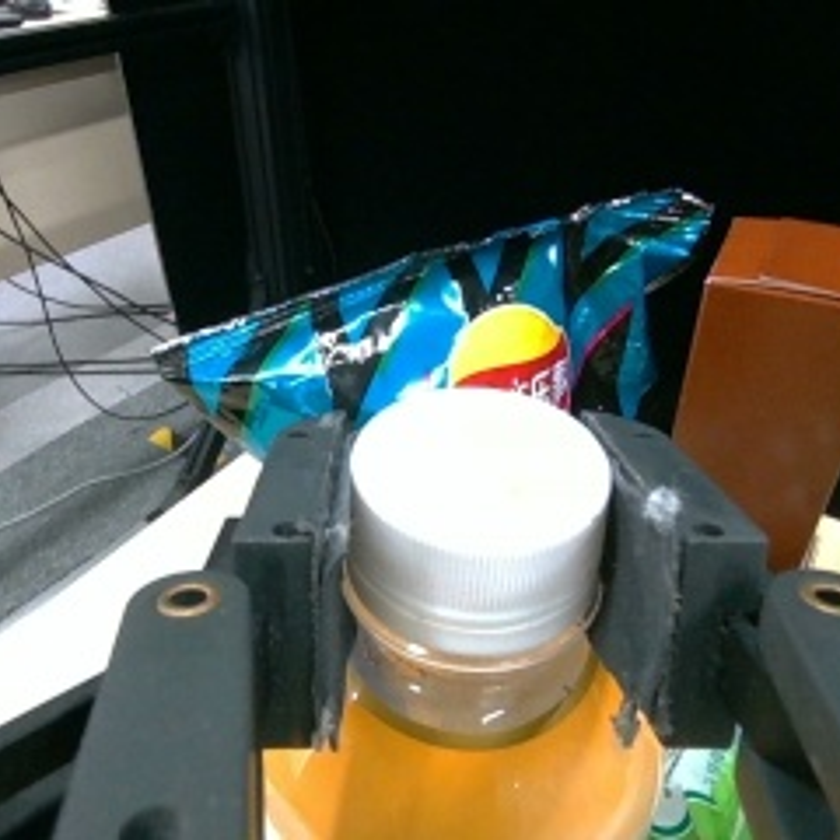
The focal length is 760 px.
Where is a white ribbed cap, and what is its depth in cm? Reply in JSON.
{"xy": [481, 481], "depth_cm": 7.1}
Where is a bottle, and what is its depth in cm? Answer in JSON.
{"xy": [477, 754], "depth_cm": 7.6}
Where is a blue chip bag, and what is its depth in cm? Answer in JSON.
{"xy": [512, 309], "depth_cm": 22.0}
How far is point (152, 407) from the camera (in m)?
1.665
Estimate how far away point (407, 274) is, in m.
0.213
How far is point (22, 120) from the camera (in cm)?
133.9
